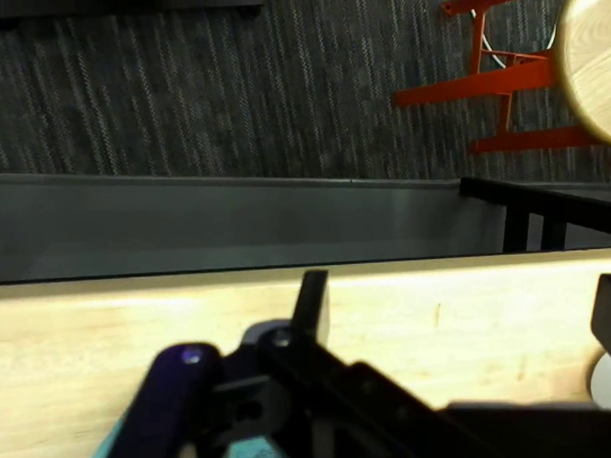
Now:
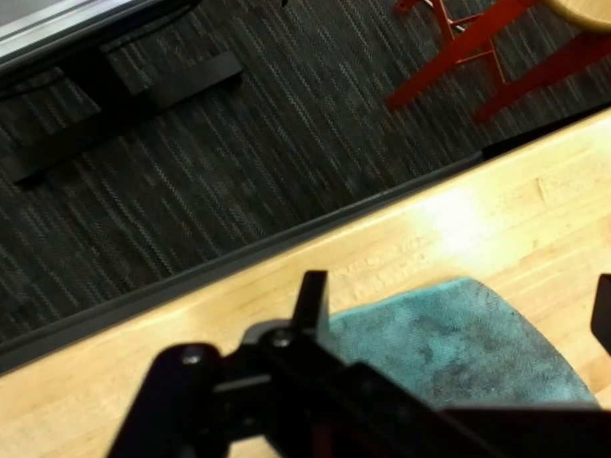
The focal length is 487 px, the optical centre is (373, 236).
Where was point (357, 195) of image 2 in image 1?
[326, 172]
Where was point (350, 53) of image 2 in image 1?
[378, 32]
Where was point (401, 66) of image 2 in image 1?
[422, 66]
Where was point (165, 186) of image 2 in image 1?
[141, 85]
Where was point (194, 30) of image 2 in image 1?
out of view
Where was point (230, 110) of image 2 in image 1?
[236, 38]
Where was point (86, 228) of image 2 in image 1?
[43, 94]
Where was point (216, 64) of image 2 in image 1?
out of view
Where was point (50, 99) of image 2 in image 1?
out of view
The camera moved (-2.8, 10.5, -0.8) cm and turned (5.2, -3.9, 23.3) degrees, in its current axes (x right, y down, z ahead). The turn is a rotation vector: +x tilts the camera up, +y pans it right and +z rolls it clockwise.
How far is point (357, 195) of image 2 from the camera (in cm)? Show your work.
Match in image 1: (326, 172)
Lens distortion: small
Corrected for the turn = (326, 172) rotated by (-5.2, 3.9, -23.3) degrees = (346, 232)
Shift in y = 232 − 195 = 37 px
Pixels from centre = 232 − 236 = -4 px
Depth = (focal length × move down − pixels from centre × move ahead) ÷ shift = (487 × 10.5 − (-4) × (-0.8)) ÷ 37 = (5113.5 − 3.2) ÷ 37 = 5110.3 ÷ 37 = 138.1 cm
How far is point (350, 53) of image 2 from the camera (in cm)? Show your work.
Match in image 1: (378, 32)
Lens distortion: small
Corrected for the turn = (378, 32) rotated by (-5.2, 3.9, -23.3) degrees = (340, 89)
Shift in y = 89 − 53 = 36 px
Pixels from centre = 89 − 236 = -147 px
Depth = (focal length × move down − pixels from centre × move ahead) ÷ shift = (487 × 10.5 − (-147) × (-0.8)) ÷ 36 = (5113.5 − 117.6) ÷ 36 = 4995.9 ÷ 36 = 138.8 cm
